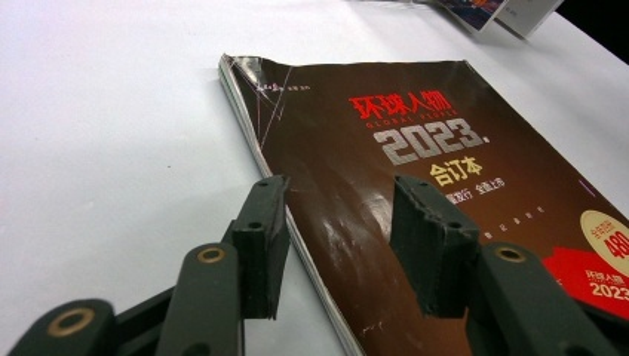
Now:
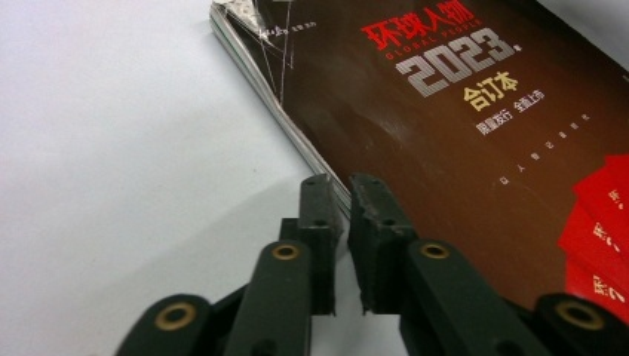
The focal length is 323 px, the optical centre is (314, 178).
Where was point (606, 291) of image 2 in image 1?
out of view
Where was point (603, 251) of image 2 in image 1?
out of view
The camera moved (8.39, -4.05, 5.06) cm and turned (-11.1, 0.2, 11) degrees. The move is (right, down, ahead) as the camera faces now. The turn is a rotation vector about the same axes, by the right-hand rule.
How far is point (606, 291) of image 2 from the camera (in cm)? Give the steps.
Match in image 1: out of view, so can't triangulate
Estimated depth ≈ 10.9 cm
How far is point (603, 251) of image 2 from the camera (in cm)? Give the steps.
Match in image 1: out of view, so can't triangulate
Estimated depth ≈ 12.1 cm
